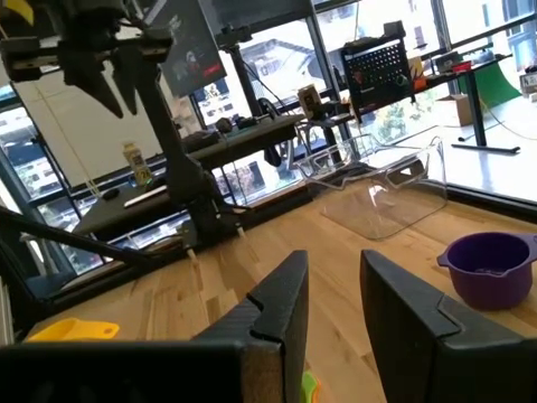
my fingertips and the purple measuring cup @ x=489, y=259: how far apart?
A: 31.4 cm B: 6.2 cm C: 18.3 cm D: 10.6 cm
A
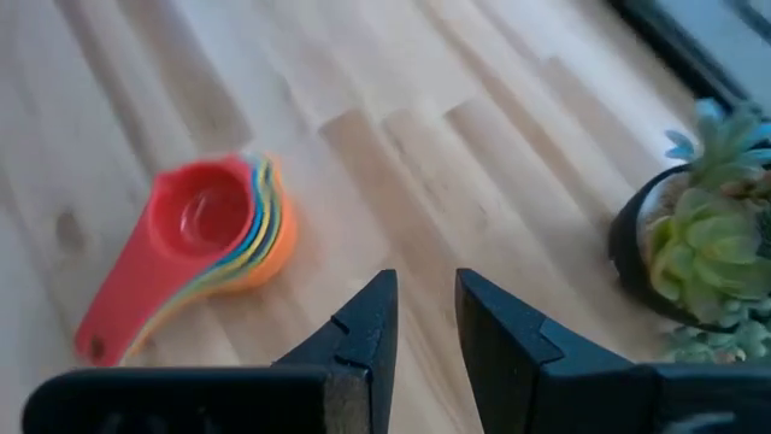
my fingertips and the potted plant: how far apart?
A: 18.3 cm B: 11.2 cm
A
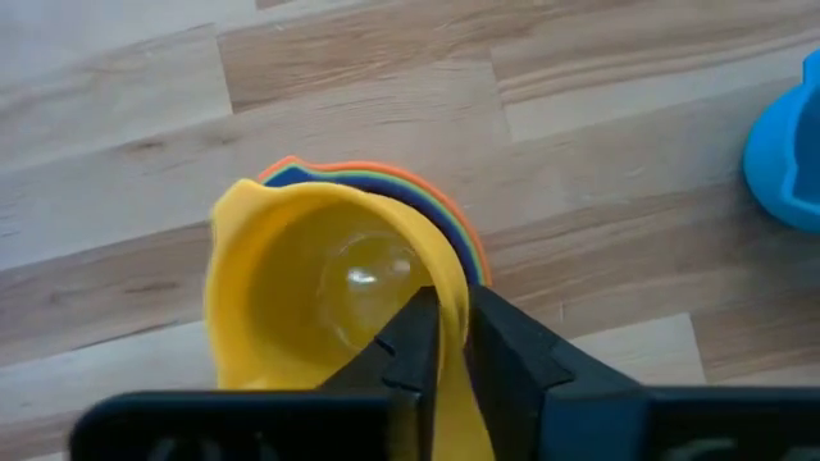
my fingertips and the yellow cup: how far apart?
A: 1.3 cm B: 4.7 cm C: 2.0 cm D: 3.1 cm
B
